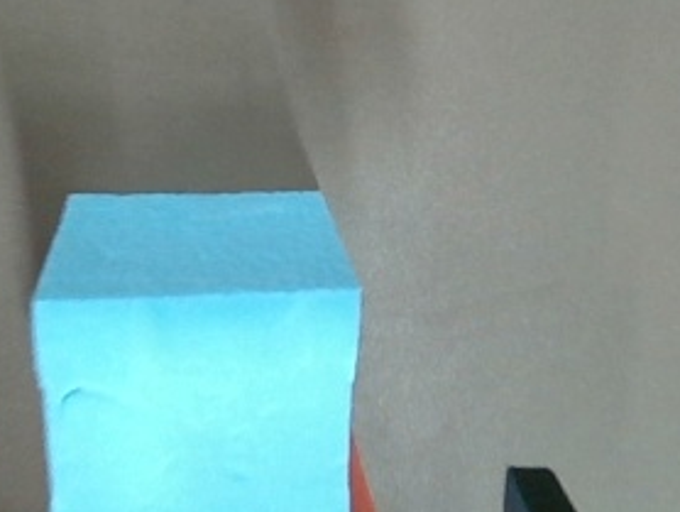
depth difference (the spot at (417, 329) farther than the spot at (209, 456)):
9 cm
Euclidean distance the spot at (8, 341) to the spot at (417, 329):
10 cm
nearer item, the spot at (622, 23) vs the spot at (192, 366):
the spot at (192, 366)
the spot at (456, 238) observed depth:
24 cm
